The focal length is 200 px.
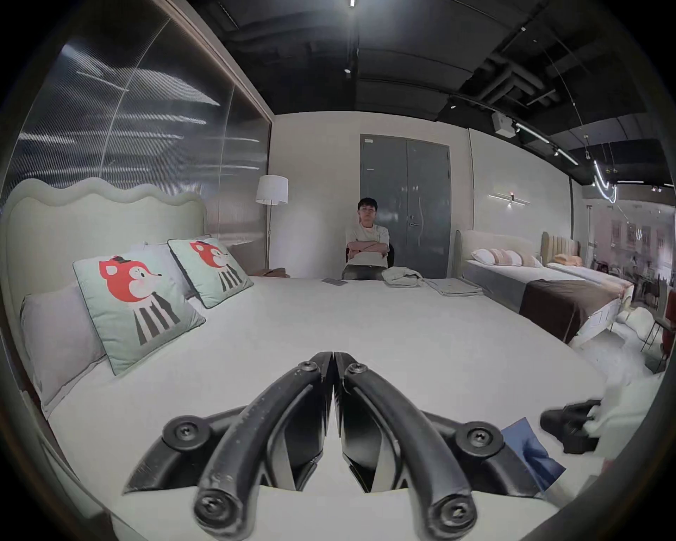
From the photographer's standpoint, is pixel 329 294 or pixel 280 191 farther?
pixel 280 191

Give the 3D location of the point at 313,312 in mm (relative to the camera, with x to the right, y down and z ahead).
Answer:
(-104, 174, 800)

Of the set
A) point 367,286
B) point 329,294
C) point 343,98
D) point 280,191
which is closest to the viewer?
point 329,294

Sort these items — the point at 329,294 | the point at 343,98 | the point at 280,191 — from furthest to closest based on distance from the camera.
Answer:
the point at 343,98 → the point at 280,191 → the point at 329,294

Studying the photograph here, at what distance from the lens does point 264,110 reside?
2.100 metres

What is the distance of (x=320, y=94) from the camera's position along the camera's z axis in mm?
2368

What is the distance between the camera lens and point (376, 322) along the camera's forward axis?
71.5 cm

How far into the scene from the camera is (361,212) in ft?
6.185

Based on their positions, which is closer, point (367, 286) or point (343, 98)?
point (367, 286)

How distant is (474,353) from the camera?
0.477 metres

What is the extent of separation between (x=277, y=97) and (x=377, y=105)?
1650mm

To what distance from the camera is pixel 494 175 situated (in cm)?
250.2

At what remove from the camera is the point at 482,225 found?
2679 millimetres

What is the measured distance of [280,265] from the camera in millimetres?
2824

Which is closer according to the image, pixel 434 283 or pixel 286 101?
pixel 434 283

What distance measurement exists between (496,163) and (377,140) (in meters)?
2.190

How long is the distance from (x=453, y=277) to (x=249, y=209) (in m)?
3.082

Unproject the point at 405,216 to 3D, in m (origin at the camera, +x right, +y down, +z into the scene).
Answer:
(0.970, -0.785, 2.742)

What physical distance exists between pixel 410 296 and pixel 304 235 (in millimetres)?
2056

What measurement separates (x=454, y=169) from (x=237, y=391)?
3543mm

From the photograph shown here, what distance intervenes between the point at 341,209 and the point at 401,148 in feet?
4.340

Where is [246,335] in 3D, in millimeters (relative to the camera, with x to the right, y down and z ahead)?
(-303, 215, 592)

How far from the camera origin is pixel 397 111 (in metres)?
2.345
